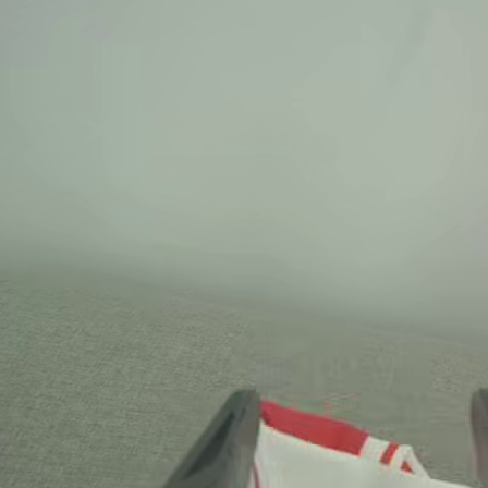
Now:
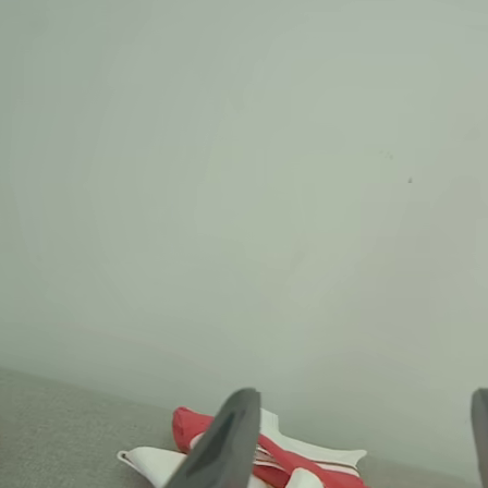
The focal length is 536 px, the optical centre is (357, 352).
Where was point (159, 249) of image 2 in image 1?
[192, 45]
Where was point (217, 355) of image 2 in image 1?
[310, 207]
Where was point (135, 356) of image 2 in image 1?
[198, 220]
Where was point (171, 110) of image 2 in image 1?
out of view
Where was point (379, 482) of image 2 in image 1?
out of view
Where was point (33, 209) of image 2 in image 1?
out of view
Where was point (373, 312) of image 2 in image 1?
out of view
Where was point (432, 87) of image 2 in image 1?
out of view
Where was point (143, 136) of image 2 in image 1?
out of view
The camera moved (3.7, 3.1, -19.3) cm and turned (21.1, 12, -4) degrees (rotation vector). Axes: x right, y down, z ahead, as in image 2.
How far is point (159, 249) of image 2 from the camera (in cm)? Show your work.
In image 1: (192, 45)
Lens distortion: small
Without the rotation = (192, 45) rotated by (-21.1, -12, 4) degrees = (105, 243)
Disparity in x = 105 - 159 = -54 px
Pixels from centre = 105 - 357 = -252 px
Depth = (focal length * move right - pixels from centre * move ahead) / disparity = (536 * 3.7 - (-252) * (-19.3)) / (-54) = (1983.2 - 4863.6) / (-54) = -2880.4 / (-54) = 53.3 cm
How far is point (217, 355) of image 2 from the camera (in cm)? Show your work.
In image 1: (310, 207)
Lens distortion: small
Without the rotation = (310, 207) rotated by (-21.1, -12, 4) degrees = (199, 400)
Disparity in y = 400 - 355 = 45 px
Pixels from centre = 400 - 352 = 48 px
Depth = (focal length * move down - pixels from centre * move ahead) / disparity = (536 * 3.1 - 48 * (-19.3)) / 45 = (1661.6 - (-926.4)) / 45 = 2588 / 45 = 57.5 cm
